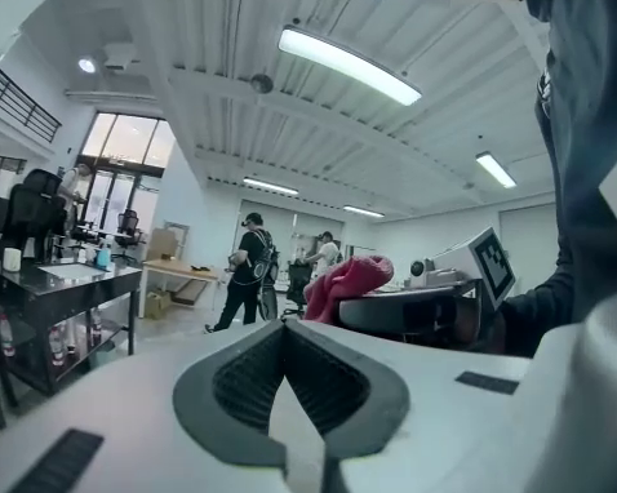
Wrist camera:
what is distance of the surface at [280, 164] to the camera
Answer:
3.69 m.
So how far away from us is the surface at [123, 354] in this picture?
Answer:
1.16 m.
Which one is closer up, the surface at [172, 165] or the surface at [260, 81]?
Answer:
The surface at [260, 81].
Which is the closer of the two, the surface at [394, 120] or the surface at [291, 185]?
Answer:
The surface at [394, 120].
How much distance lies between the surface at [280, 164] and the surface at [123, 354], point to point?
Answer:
3.81 m.
